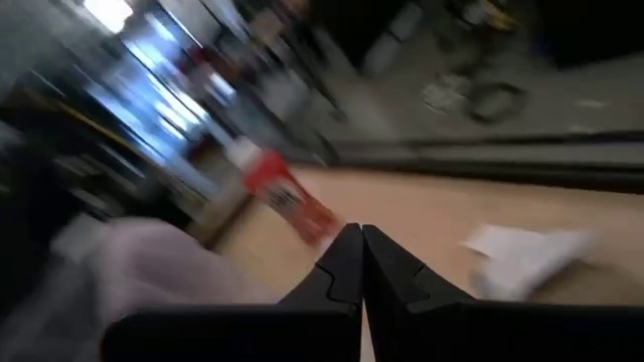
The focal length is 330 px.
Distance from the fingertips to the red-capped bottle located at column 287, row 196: 38.8 cm.
